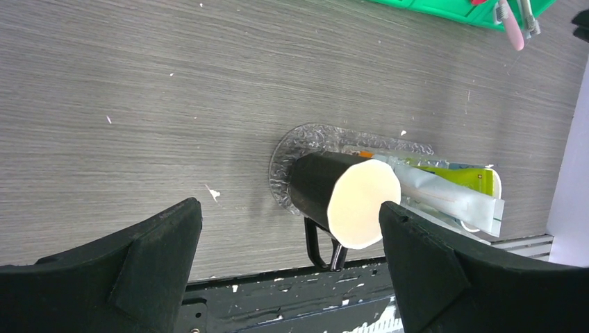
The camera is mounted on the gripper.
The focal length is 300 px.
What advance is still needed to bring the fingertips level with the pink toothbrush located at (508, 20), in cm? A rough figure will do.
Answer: 32
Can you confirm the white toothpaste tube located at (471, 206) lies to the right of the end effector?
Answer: yep
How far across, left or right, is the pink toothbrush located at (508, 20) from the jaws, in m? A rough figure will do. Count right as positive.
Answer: 0.29
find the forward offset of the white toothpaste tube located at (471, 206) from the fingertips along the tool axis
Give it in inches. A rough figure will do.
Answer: 3
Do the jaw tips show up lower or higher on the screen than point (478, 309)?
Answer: higher
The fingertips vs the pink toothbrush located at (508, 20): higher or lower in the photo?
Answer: lower
